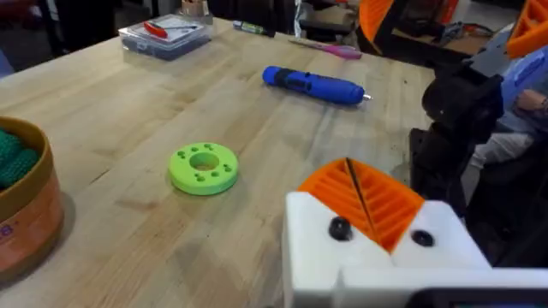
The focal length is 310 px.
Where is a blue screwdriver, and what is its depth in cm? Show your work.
Position in the image: (312, 85)
Opposite edges: (262, 76), (369, 97)
Size in the image = sqrt((369 - 262)^2 + (97 - 76)^2) = 109 px
Actual size ≈ 22.7 cm
Distance = focal length * actual size / size in the image = 310 * 22.7 / 109 = 64.6 cm
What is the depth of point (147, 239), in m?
0.324
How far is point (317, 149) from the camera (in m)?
0.492
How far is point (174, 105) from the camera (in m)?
0.540
